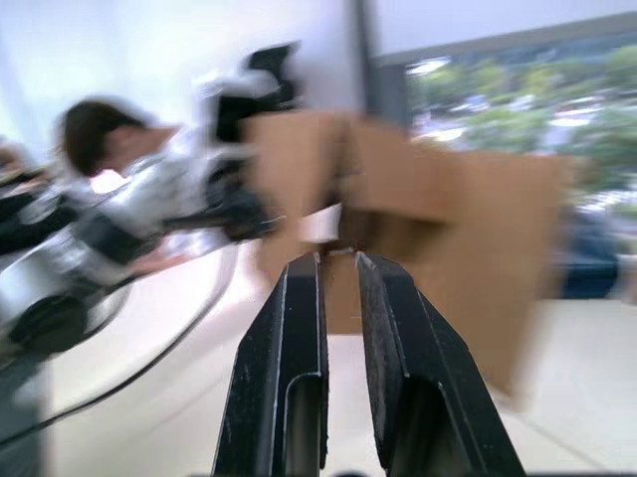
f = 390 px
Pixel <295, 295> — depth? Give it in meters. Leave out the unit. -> 0.073
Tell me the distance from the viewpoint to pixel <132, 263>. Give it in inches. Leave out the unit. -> 13.0
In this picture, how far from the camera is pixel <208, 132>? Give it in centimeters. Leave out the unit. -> 29.4
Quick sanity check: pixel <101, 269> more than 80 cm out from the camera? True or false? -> False
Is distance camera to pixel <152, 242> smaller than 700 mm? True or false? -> True
